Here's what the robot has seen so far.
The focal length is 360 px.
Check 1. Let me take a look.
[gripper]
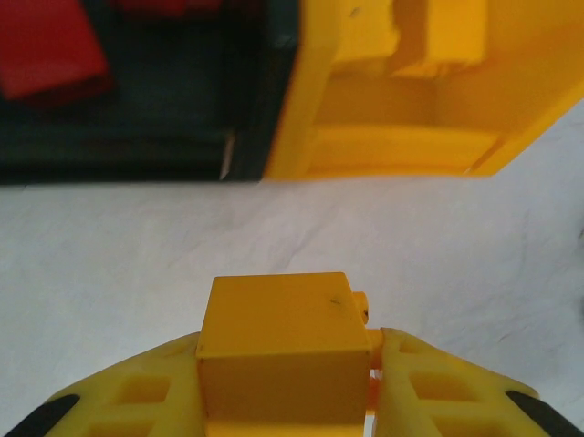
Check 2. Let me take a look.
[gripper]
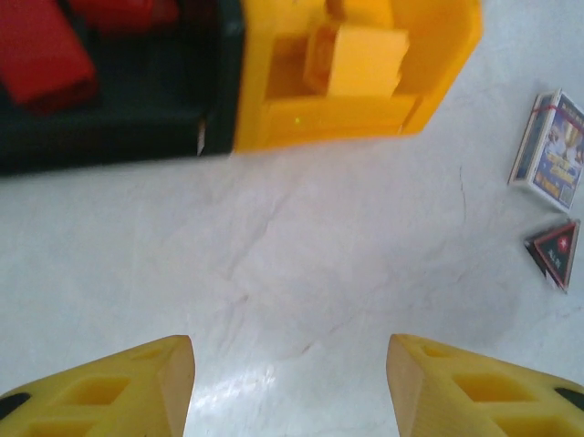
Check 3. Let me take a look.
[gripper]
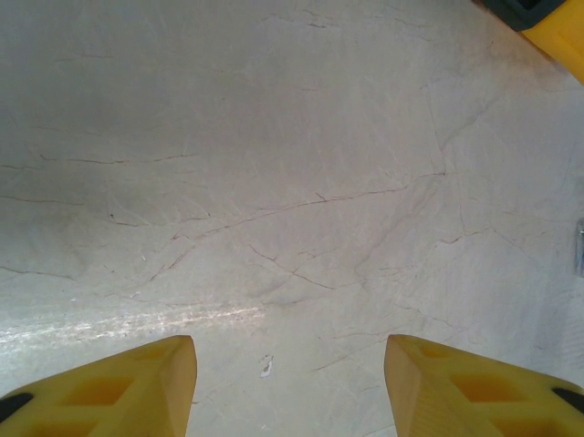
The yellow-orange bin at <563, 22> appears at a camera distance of 19.1 cm.
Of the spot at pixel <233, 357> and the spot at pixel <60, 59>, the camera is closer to the spot at pixel <60, 59>.
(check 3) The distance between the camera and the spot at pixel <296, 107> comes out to 16.1 cm.
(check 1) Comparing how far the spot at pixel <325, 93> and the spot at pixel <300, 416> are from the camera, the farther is the spot at pixel <325, 93>.
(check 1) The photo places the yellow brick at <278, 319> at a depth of 7.7 cm.
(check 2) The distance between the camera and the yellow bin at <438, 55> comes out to 18.9 cm.
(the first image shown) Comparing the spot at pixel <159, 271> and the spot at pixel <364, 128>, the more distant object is the spot at pixel <159, 271>.
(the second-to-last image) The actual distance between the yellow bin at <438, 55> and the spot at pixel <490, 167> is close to 13.8 cm.
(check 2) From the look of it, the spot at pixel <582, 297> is 34.2 cm from the camera.
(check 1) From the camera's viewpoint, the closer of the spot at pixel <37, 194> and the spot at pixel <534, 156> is the spot at pixel <37, 194>.
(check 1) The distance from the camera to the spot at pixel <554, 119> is 14.8 cm.
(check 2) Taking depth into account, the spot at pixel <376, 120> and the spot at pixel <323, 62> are 4.7 cm apart.
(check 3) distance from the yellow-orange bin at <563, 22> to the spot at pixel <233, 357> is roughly 24.5 cm
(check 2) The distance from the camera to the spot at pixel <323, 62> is 17.3 cm.
